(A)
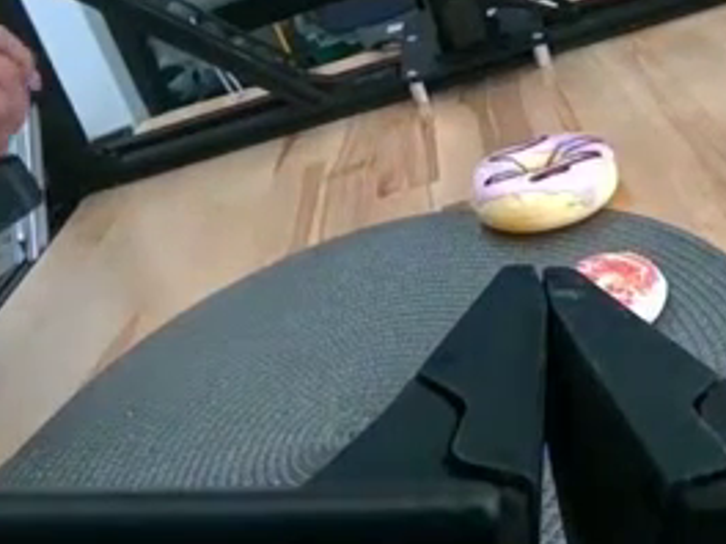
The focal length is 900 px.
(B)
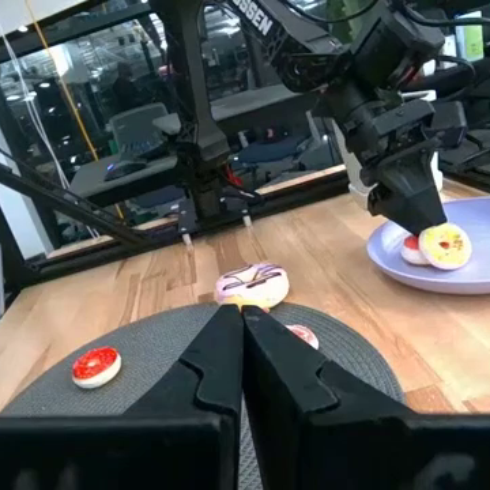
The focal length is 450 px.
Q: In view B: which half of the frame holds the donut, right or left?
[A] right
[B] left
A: B
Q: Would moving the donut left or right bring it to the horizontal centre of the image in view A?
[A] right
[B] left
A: B
